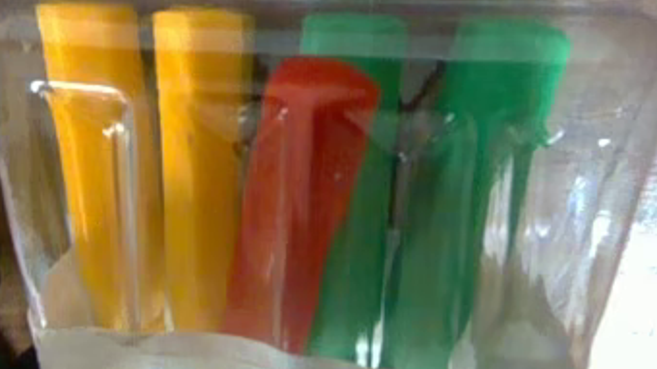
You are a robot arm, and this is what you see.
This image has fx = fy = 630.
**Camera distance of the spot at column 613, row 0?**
7.9 cm

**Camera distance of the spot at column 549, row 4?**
7.9 cm

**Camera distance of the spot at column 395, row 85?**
6.4 cm

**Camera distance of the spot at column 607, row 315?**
9.9 cm

